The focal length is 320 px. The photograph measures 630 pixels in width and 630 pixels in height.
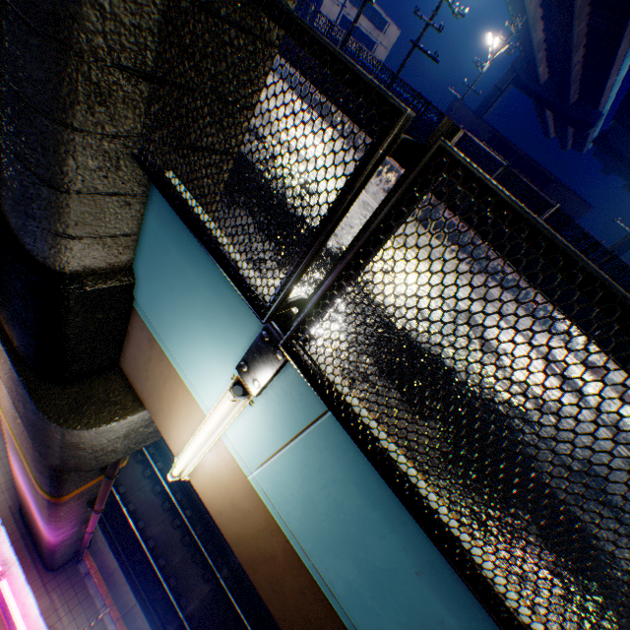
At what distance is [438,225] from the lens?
11469mm

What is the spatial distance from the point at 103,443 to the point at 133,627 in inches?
597

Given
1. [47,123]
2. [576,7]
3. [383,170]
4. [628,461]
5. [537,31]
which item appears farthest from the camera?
[537,31]

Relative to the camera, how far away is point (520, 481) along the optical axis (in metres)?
4.42

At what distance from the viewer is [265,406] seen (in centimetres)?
219

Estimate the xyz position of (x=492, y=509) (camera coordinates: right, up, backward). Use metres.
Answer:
(2.14, -2.35, -3.80)

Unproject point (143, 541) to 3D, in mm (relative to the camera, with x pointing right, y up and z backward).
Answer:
(-8273, -10928, -15172)

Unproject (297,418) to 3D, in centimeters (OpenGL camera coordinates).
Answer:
(-11, -67, -202)

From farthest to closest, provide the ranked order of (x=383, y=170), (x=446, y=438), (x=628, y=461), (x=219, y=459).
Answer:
(x=383, y=170) > (x=628, y=461) > (x=446, y=438) > (x=219, y=459)

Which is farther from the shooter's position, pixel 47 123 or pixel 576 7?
pixel 576 7

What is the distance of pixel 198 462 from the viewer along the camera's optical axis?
9.96ft

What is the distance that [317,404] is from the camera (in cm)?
188

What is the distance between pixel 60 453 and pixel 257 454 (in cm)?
286

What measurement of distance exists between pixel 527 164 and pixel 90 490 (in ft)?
143

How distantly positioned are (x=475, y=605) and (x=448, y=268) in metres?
8.38

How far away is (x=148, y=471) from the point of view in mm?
17266

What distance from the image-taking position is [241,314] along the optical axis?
6.84 ft

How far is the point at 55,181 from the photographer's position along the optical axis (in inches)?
77.6

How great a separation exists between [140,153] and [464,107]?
43.7 m

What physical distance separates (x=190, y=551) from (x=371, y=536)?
19099mm

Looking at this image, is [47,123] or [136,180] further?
[136,180]

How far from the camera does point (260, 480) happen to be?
249 centimetres

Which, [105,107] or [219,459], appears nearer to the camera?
[105,107]
